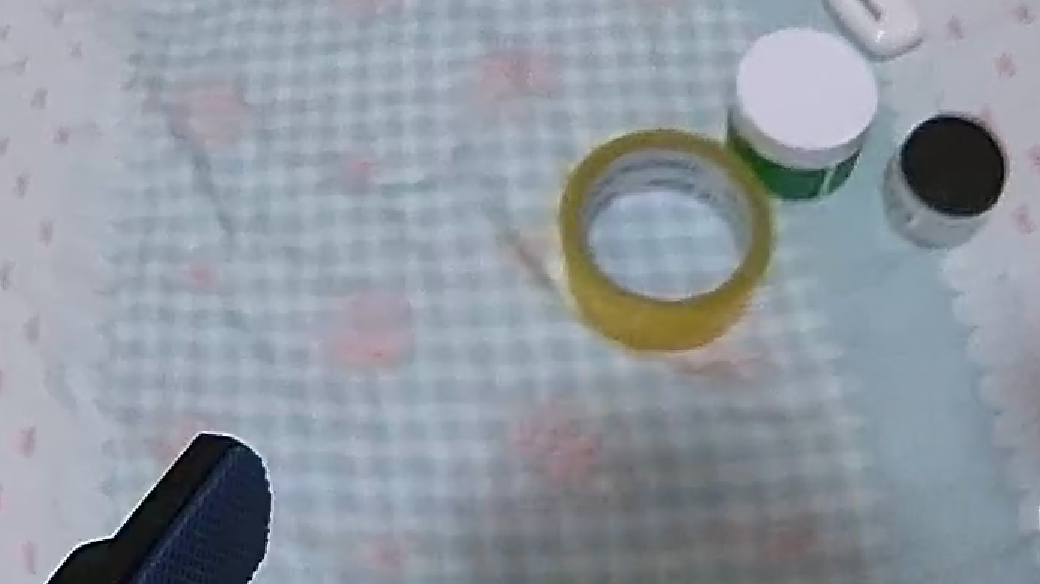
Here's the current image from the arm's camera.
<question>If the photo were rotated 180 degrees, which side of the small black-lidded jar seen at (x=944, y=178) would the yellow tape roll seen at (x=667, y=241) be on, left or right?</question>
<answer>right</answer>
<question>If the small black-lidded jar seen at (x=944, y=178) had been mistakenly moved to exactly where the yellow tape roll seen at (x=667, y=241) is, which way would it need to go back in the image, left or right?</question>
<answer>right</answer>
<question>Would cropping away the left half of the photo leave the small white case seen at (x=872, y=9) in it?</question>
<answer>yes</answer>
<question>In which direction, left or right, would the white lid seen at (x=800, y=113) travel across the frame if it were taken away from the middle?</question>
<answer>right</answer>
